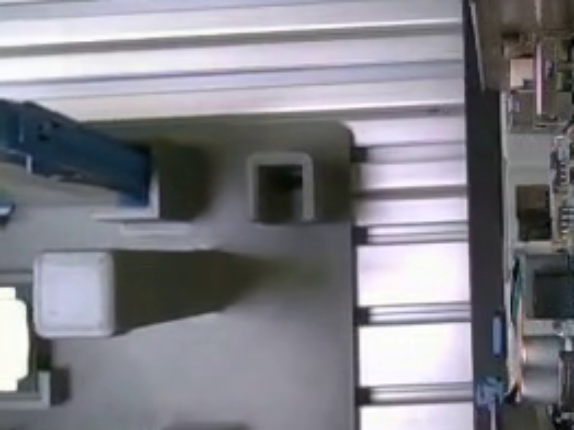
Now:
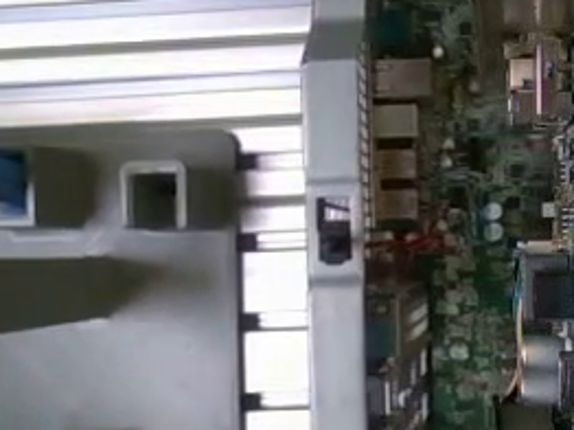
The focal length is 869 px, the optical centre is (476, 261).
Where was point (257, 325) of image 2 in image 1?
[370, 319]
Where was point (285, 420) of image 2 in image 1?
[401, 414]
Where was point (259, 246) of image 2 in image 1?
[372, 240]
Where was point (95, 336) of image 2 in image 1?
[208, 330]
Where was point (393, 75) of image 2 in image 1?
hidden
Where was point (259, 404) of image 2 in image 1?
[372, 399]
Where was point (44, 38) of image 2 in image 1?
[156, 30]
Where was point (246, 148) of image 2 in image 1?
[360, 140]
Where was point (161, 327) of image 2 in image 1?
[276, 321]
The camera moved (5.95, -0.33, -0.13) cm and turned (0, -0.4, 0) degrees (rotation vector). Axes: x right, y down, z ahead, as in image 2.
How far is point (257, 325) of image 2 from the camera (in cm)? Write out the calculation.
Match in image 1: (370, 319)
Lens distortion: small
Corrected for the turn = (370, 319) rotated by (0, 0.4, 0) degrees = (376, 319)
Parallax in x = 376 - 257 = 119 px
Pixels from centre = 376 - 476 = -100 px
Depth = (focal length × move right - pixels from centre × move ahead) / parallax = (869 × 5.95 - (-100) × (-0.13)) / 119 = (5170.55 - 13) / 119 = 5157.55 / 119 = 43.3 cm
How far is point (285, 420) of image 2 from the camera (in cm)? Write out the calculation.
Match in image 1: (401, 414)
Lens distortion: small
Corrected for the turn = (401, 414) rotated by (0, 0.4, 0) degrees = (407, 414)
Parallax in x = 407 - 285 = 122 px
Pixels from centre = 407 - 476 = -69 px
Depth = (focal length × move right - pixels from centre × move ahead) / parallax = (869 × 5.95 - (-69) × (-0.13)) / 122 = (5170.55 - 8.97) / 122 = 5161.58 / 122 = 42.3 cm
